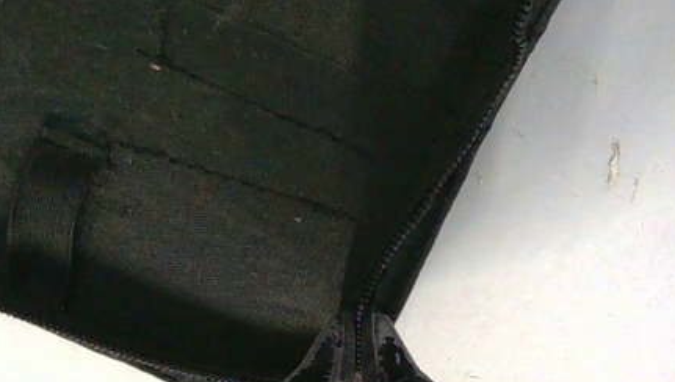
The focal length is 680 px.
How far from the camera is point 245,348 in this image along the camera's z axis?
0.16 m

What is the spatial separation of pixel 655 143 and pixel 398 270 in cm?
6.1

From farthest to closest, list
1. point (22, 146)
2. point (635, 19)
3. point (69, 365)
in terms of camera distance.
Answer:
1. point (69, 365)
2. point (22, 146)
3. point (635, 19)

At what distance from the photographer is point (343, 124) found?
5.67 inches

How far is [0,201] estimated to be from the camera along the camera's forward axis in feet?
0.52

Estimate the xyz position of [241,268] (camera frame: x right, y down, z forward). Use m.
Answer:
(-0.022, 0.018, 0.156)

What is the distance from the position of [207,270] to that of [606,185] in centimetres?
9.1

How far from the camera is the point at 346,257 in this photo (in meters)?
0.15

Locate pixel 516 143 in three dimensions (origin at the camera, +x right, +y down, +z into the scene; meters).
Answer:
(0.038, -0.010, 0.143)

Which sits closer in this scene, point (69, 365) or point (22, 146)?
point (22, 146)

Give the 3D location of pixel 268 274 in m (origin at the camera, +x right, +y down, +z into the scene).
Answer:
(-0.016, 0.020, 0.156)

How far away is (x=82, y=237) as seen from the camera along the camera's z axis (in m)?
0.16

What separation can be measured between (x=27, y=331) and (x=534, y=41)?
0.14 meters

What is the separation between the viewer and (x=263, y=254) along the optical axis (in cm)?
15.5

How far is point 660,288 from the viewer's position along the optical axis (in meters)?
0.15

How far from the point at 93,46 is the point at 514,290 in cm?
10.6

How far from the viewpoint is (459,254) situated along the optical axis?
0.496 feet

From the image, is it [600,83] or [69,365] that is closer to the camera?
[600,83]

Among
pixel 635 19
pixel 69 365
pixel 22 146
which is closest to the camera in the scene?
pixel 635 19

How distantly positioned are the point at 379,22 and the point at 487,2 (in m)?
0.02

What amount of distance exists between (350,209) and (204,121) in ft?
0.12

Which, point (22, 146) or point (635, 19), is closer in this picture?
point (635, 19)

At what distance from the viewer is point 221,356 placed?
0.16 m
